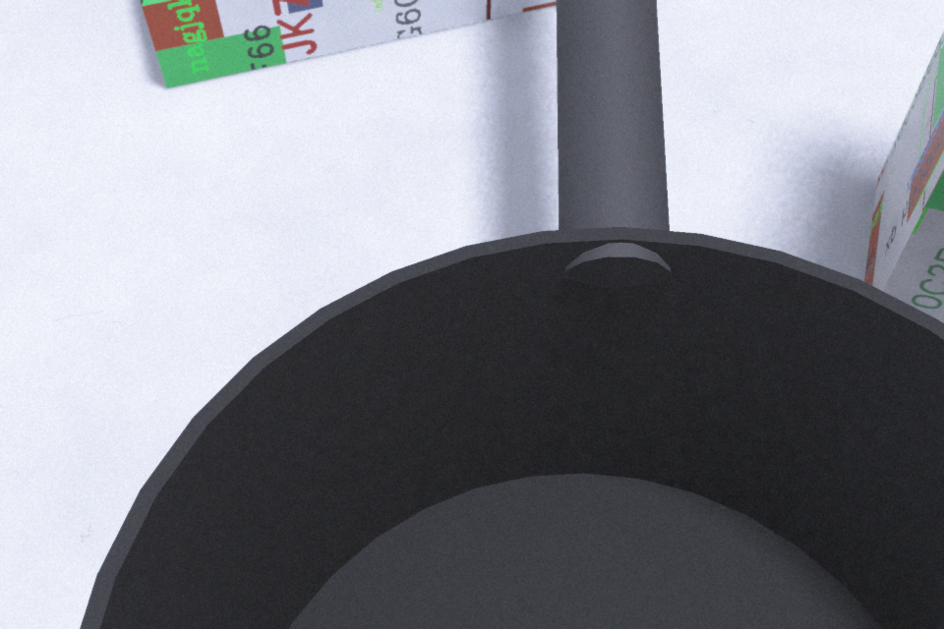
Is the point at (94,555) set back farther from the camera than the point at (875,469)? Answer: Yes
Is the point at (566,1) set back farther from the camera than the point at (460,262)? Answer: Yes
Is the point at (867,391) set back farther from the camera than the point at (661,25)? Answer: No
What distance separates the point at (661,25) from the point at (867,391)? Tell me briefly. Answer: About 0.202 m, straight-line.
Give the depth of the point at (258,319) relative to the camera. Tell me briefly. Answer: Depth: 0.312 m.
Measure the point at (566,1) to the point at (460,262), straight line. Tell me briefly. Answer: Around 0.070 m.
